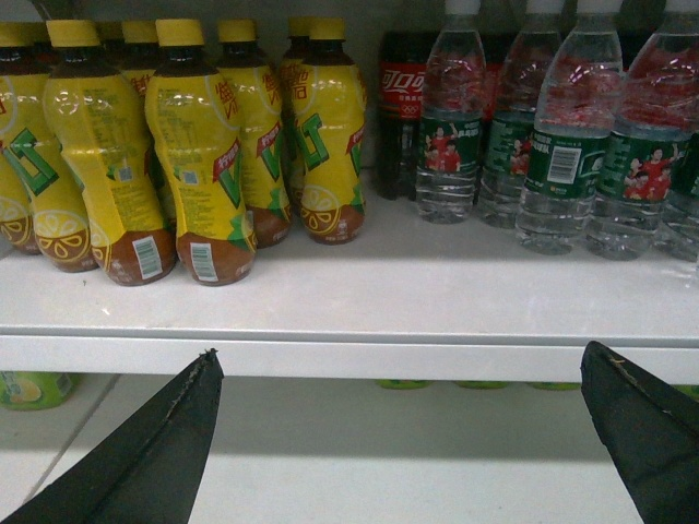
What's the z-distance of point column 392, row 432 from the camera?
About 22.1 inches.
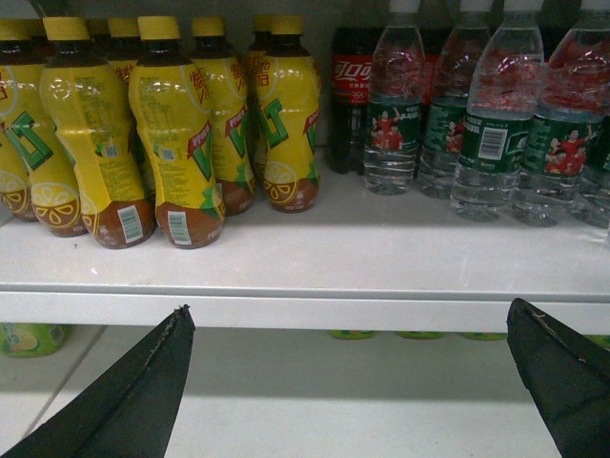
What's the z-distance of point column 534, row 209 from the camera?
About 16.6 inches.
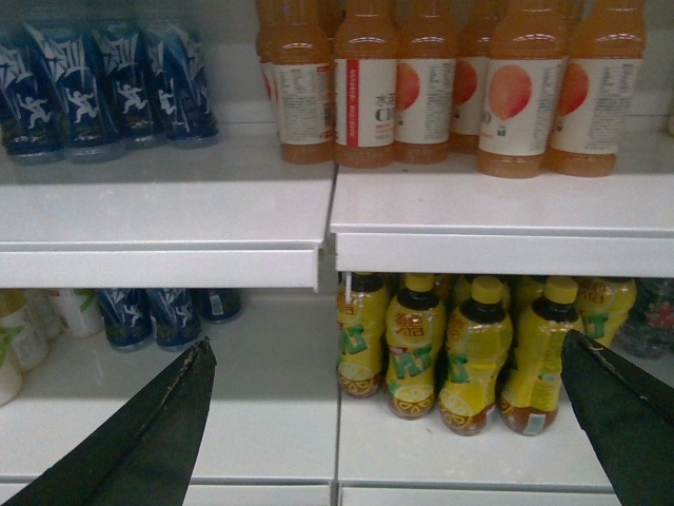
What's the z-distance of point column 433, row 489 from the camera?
About 18.2 inches.
